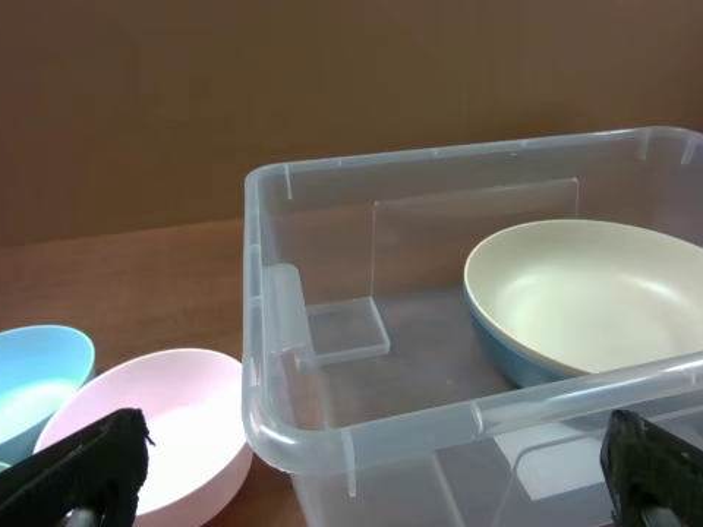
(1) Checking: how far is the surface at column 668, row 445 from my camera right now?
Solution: About 73 mm
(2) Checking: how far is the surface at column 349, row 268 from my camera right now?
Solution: About 419 mm
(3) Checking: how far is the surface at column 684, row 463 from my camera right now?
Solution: About 68 mm
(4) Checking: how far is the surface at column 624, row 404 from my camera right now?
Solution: About 157 mm
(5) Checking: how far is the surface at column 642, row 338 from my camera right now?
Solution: About 333 mm
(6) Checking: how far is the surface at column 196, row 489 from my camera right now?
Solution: About 233 mm
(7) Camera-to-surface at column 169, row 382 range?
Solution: About 318 mm
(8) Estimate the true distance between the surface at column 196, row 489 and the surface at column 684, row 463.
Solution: About 221 mm
